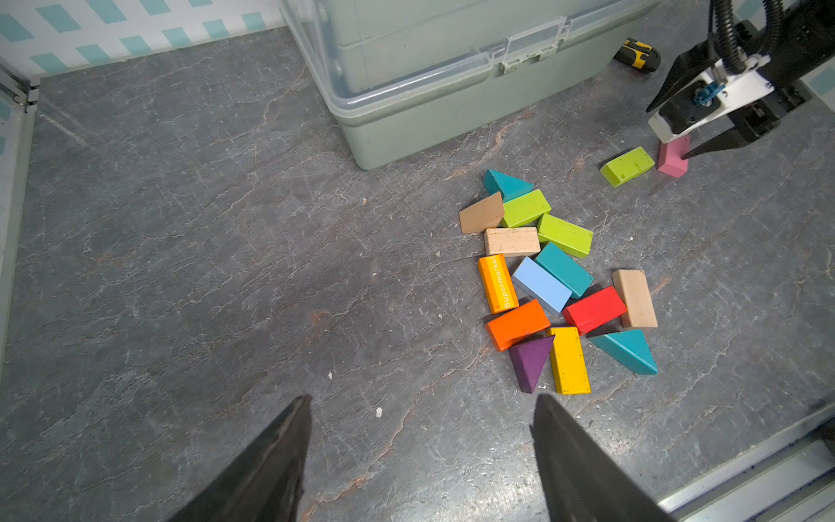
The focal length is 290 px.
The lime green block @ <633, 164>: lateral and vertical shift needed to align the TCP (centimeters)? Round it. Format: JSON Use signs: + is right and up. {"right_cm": 28, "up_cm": 1}
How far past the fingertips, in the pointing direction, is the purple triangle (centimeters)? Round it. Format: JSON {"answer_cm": 15}
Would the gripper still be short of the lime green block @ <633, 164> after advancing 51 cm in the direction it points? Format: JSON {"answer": false}
